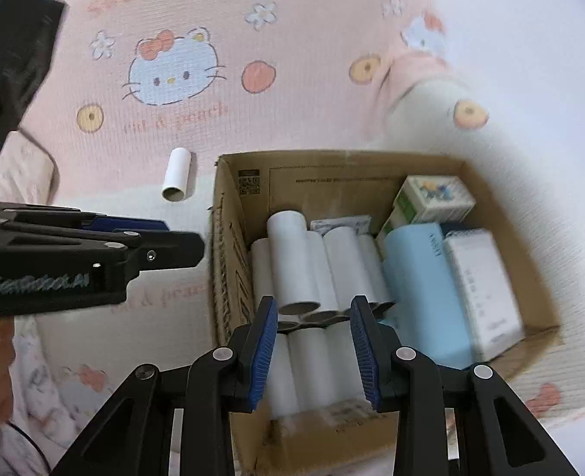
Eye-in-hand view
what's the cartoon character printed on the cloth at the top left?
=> hello kitty
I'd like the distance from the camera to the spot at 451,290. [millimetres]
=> About 234 mm.
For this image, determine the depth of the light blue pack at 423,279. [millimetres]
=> About 245 mm.
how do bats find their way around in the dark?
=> most of them make high-pitched sounds and listen for the echoes.
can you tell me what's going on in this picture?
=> a black gripper is reaching over an open cardboard box holding white cylinders and a few small packs, set on a pink and white hello kitty cloth.
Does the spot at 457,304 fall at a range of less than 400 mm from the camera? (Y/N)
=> Y.
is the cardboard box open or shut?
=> open
